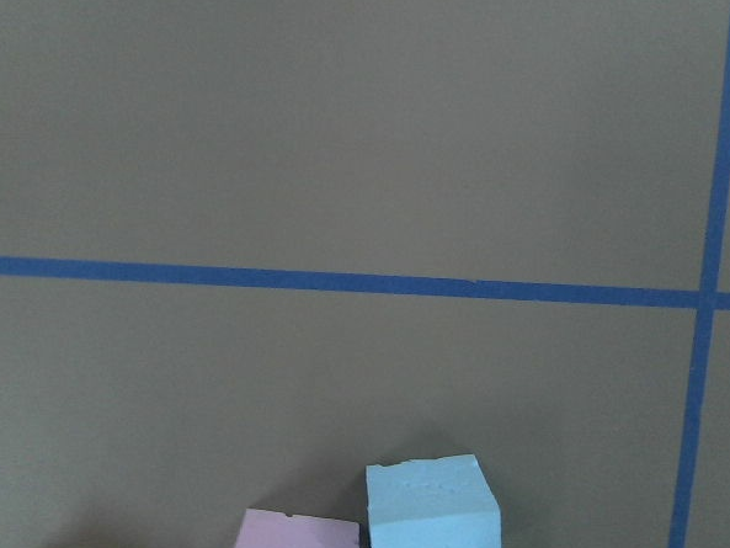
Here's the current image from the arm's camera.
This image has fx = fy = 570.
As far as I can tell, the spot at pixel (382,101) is 299 mm from the camera.
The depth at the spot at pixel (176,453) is 317 mm.
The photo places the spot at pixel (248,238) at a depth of 306 mm.
